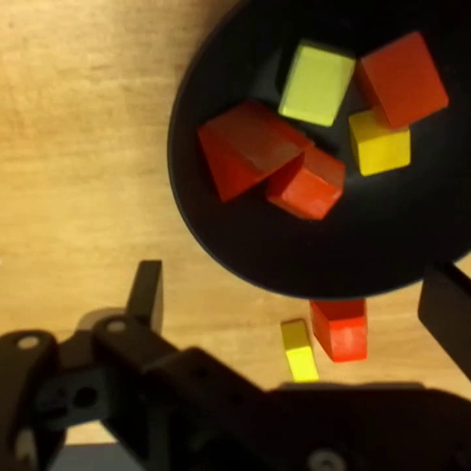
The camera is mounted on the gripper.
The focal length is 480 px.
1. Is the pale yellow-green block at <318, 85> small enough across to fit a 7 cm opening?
Yep.
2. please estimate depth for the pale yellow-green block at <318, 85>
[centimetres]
23.0 cm.
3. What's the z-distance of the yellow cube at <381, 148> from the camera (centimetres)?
25.2 cm.
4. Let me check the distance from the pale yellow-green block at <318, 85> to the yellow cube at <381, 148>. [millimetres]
51 mm.
